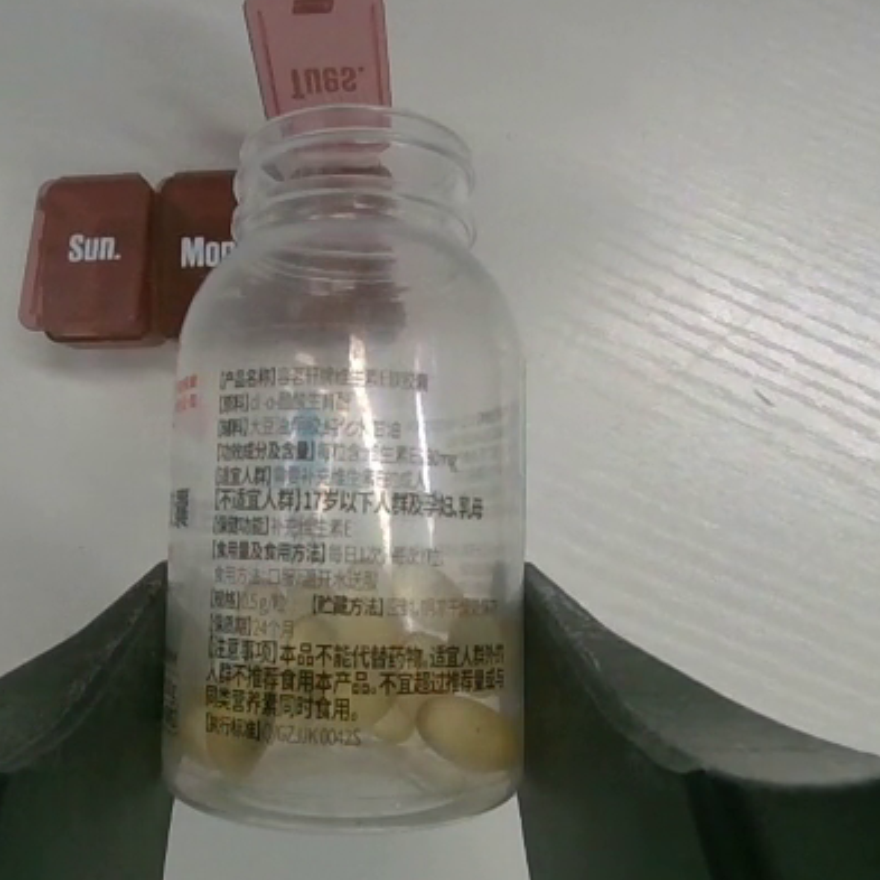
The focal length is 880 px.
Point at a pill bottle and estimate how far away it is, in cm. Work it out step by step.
Pixel: (348, 525)
Opposite edges: (341, 829), (349, 106)
Span in pixels = √((349 - 341)² + (829 - 106)²) = 723 px
Actual span ≈ 9.3 cm
Depth = focal length · actual span / span in pixels = 880 · 9.3 / 723 = 11.3 cm
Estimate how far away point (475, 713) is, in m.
0.107
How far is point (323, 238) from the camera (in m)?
0.116
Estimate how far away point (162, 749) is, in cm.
12.0
